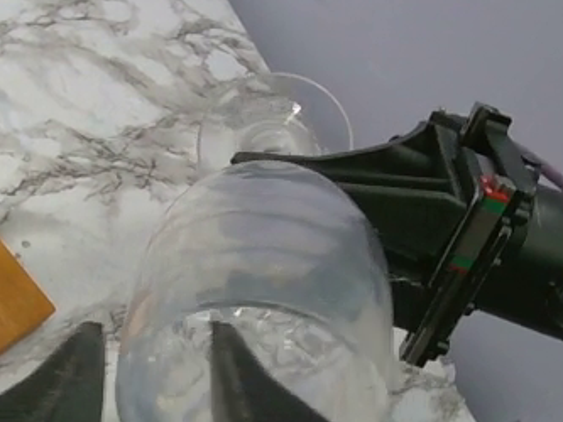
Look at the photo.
(1) Measure point (114, 56) to point (85, 10), straight line. Use centimeters. Reply in plain English.
Solution: Close to 5.2 centimetres.
(2) What's the camera's distance to point (234, 345)? Use centimeters. Reply in plain English.
Solution: Estimated at 12.7 centimetres.
(3) Give me the depth of point (85, 10). Use centimeters. Reply in plain English.
Solution: I'd estimate 59.1 centimetres.
(4) please estimate depth for point (207, 59)
Use centimeters. Reply in plain English.
Solution: It's about 67.7 centimetres away.
(5) i need the depth for point (114, 56)
Use centimeters. Reply in plain English.
Solution: Its depth is about 58.4 centimetres.
(6) I want the one farther from the camera, point (445, 164) or point (205, 86). Reply in plain English.
Solution: Looks like point (205, 86).
(7) What depth would a depth sensor at the camera report for point (426, 59)? Use centimeters. Reply in plain English.
Solution: Maybe 68.3 centimetres.
